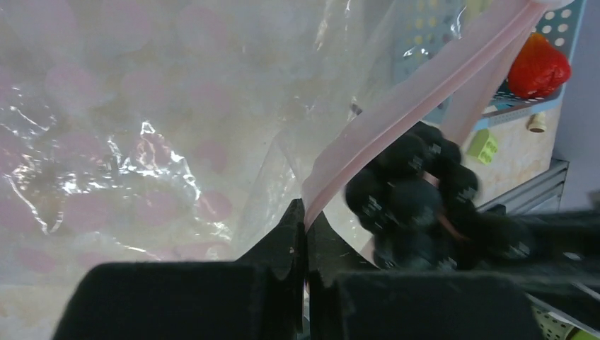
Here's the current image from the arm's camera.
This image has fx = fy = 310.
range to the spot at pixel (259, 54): 26.8 centimetres
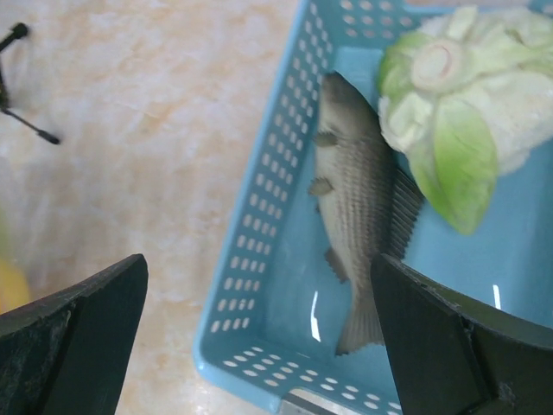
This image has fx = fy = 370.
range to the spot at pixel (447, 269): 27.5 centimetres
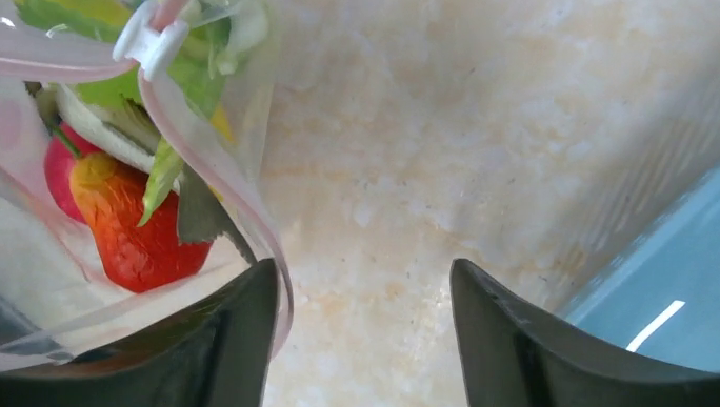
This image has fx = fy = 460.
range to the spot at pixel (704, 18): 23.7 centimetres
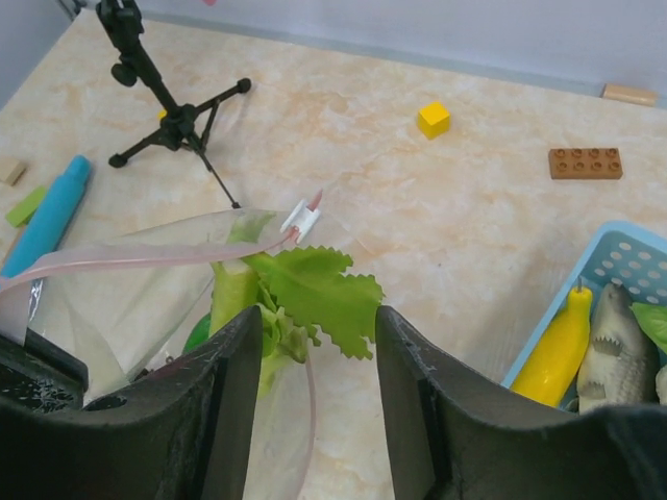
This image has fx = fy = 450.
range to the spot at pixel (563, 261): 42.1 centimetres
